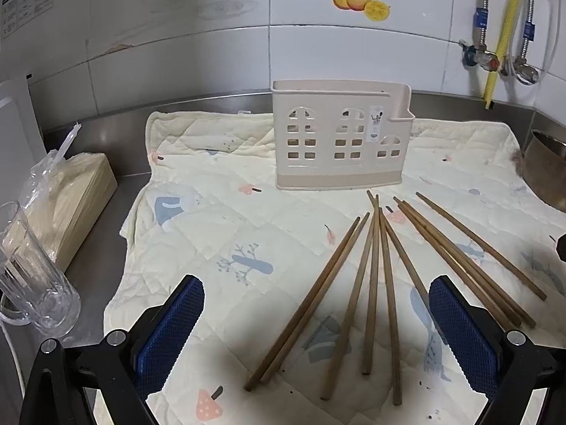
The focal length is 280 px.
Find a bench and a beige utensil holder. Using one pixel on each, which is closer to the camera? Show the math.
Bench: at (100, 251), depth ~ 28.5 cm
Beige utensil holder: at (341, 135), depth ~ 35.1 cm
Depths: 28.5 < 35.1
Answer: bench
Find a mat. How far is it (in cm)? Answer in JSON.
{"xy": [205, 233], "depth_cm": 31.4}
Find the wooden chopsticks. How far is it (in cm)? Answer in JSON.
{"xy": [373, 286], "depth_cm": 26.1}
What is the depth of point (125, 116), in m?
0.374
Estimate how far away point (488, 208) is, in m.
0.370
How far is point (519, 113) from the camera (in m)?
0.518
